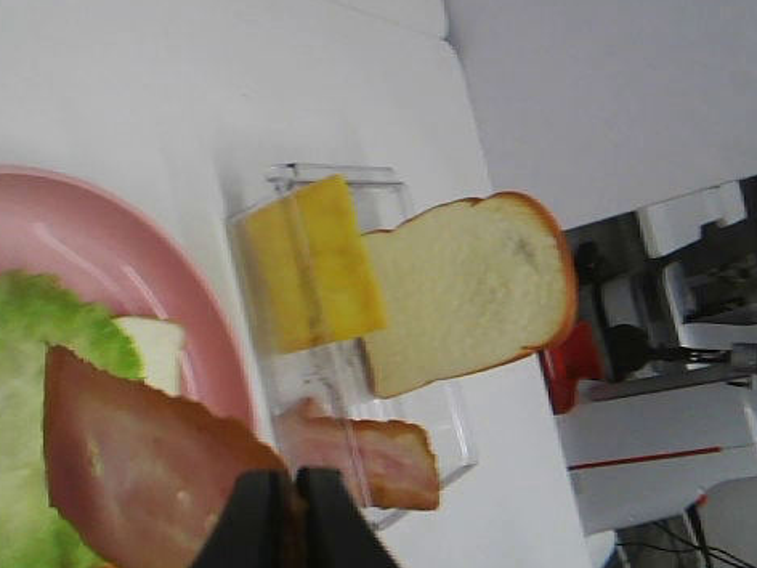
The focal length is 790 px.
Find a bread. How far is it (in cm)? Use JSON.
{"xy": [473, 273], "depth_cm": 46.8}
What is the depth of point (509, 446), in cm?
67.1
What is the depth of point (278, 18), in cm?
53.1
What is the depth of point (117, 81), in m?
0.398
